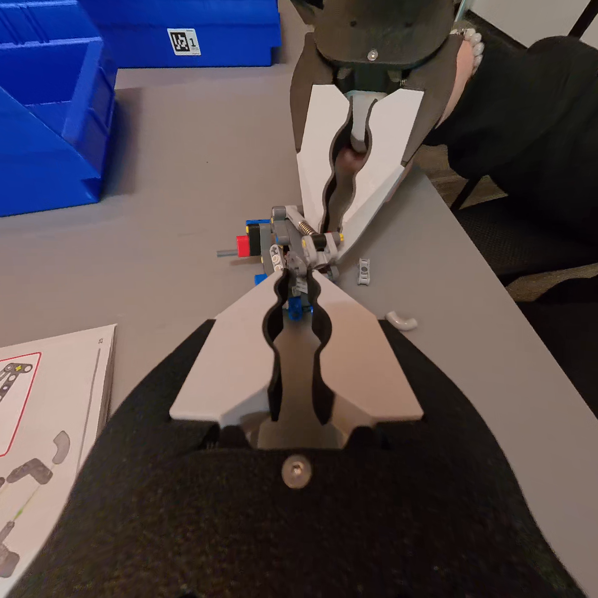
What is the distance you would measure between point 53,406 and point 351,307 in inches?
7.04

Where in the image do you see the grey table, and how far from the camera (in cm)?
[181, 181], 24.4 cm

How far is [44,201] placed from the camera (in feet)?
0.699

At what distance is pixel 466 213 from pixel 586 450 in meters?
0.213

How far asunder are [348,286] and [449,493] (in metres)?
0.153

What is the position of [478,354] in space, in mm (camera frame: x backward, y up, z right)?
(-168, -37, 120)

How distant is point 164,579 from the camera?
38 mm

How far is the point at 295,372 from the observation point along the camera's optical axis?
0.161 meters

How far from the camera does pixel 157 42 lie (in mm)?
383

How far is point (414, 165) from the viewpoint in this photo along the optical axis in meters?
0.261

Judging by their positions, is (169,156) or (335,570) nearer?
(335,570)

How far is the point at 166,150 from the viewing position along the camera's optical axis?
26.5 centimetres

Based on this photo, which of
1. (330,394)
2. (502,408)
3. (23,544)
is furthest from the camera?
(502,408)

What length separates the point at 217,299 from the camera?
18.5 cm

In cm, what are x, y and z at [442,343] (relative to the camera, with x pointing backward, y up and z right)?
(-17.2, -3.0, 9.8)

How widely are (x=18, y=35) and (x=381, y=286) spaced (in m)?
0.434

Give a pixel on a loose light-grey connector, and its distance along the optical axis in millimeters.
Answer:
(364, 271), 194 millimeters

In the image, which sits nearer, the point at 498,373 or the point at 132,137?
the point at 498,373

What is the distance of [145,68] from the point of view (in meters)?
0.411
